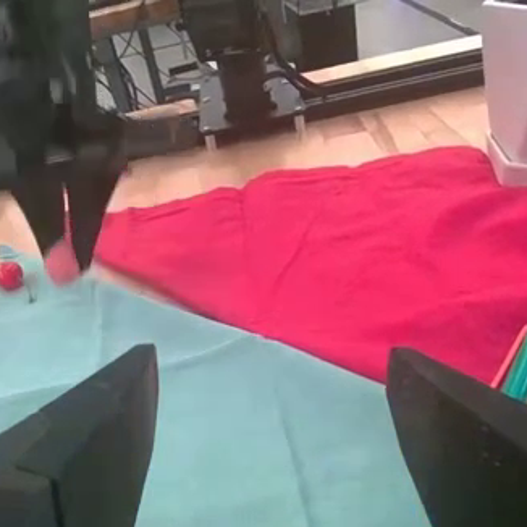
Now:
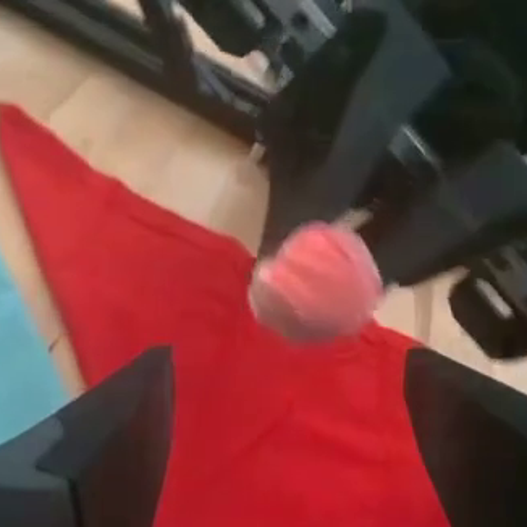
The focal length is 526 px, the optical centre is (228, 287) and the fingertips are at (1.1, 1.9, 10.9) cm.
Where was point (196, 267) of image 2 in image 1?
[205, 213]
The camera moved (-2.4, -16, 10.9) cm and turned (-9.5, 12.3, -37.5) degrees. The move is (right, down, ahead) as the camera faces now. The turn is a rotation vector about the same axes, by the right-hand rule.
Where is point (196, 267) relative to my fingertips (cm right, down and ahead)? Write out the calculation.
In image 1: (205, 213)
Lens distortion: small
Without the rotation = (205, 213) rotated by (9.5, -12.3, 37.5) degrees = (177, 89)
Shift in y = 89 - 267 = -178 px
Pixels from centre = 89 - 287 = -198 px
Depth = (focal length * move down - pixels from centre * move ahead) / shift = (526 * (-16) - (-198) * 10.9) / (-178) = (-8416 - (-2158.2)) / (-178) = -6257.8 / (-178) = 35.2 cm
Right of the camera = (x - centre x) * depth / focal length = (196 - 228) * 35.2 / 526 = -2.1 cm
Down from the camera = (y - centre y) * depth / focal length = (267 - 287) * 35.2 / 526 = -1.3 cm
Offset = (right, down, depth) - fingertips = (-2.1, -1.3, 35.2) - (1.1, 1.9, 10.9) = (-3.2, -3.2, 24.3) cm
Is that point where the fingertips would close? no
